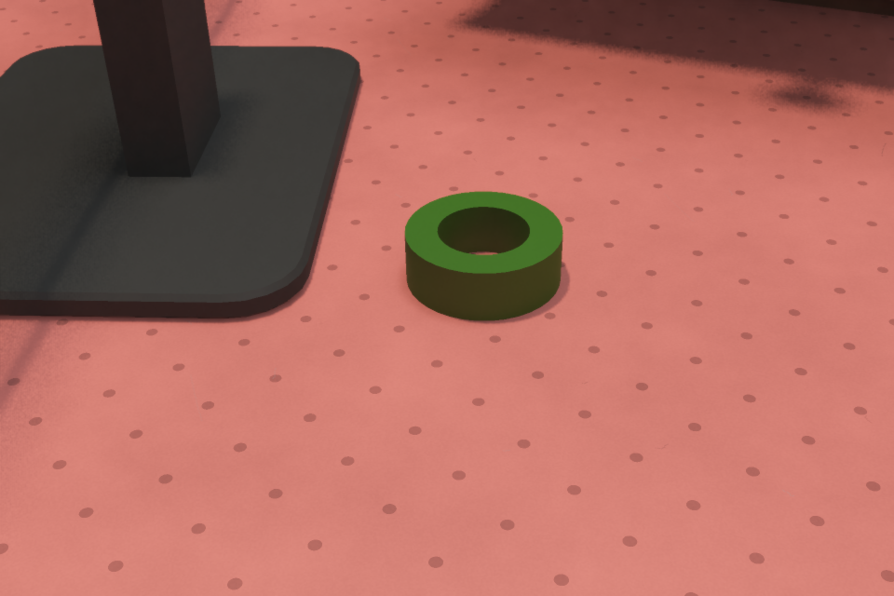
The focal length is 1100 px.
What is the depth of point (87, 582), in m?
0.278
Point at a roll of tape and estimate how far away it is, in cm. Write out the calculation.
Location: (483, 277)
Edges: (405, 256), (561, 256)
Span in pixels = 561 − 405 = 156 px
True span ≈ 5.2 cm
Depth = focal length × true span / span in pixels = 1100 × 5.2 / 156 = 36.7 cm
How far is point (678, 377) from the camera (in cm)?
34.2
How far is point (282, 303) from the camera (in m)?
0.374
